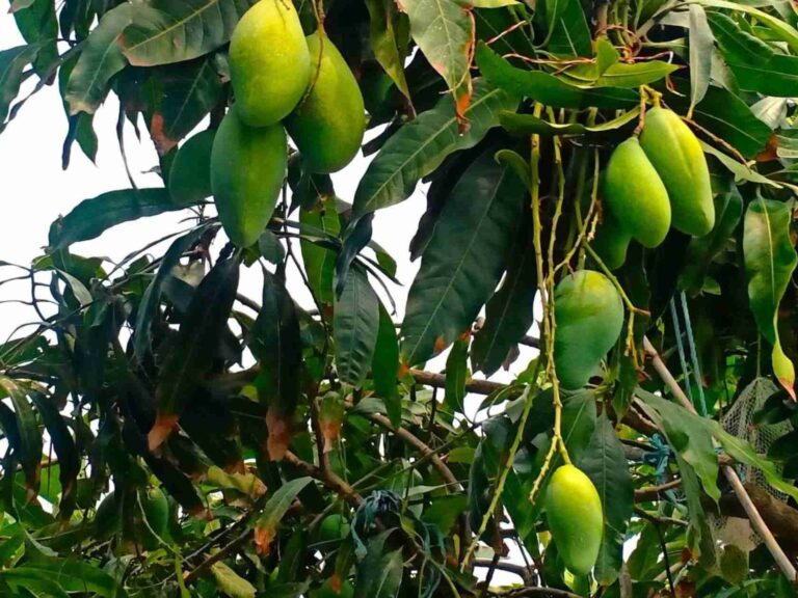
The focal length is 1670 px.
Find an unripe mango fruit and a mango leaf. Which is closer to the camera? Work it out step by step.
Unripe mango fruit: at (327, 112), depth ≈ 133.2 cm
Mango leaf: at (462, 256), depth ≈ 147.9 cm
Comparison: 133.2 < 147.9
Closer to the camera: unripe mango fruit
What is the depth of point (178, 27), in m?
1.37
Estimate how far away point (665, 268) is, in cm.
164.8
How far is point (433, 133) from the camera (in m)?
1.44
